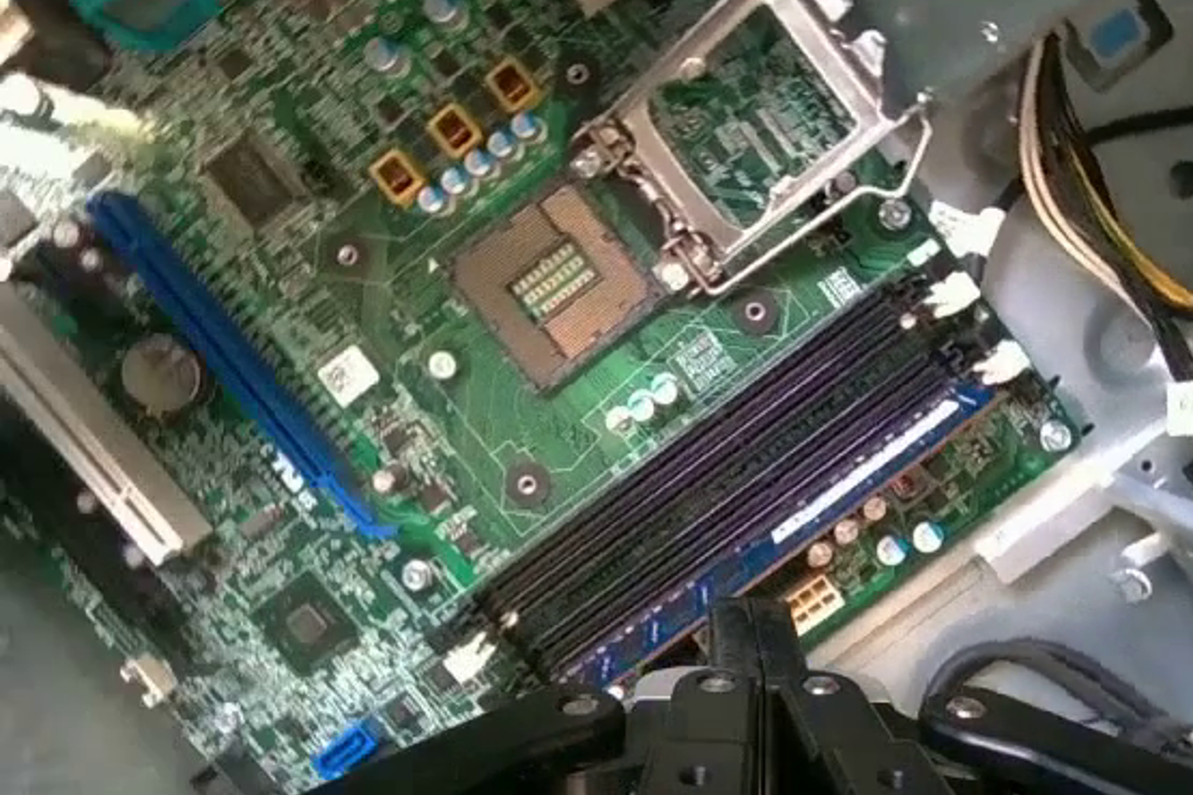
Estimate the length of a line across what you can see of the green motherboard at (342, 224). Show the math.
Real size: about 16.0 cm
Edges: (163, 54), (616, 485)
Apparent size = sqrt((616 - 163)^2 + (485 - 54)^2) = 625 px
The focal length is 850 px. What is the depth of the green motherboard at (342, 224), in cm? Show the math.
Distance from the camera = focal length * real size / apparent size = 850 * 16.0 / 625 = 21.8 cm
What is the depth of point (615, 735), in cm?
10.6
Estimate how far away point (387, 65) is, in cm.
20.6
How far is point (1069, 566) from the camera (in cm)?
24.2
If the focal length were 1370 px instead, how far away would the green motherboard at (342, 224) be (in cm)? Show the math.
Distance from the camera = focal length * real size / apparent size = 1370 * 16.0 / 625 = 35.1 cm
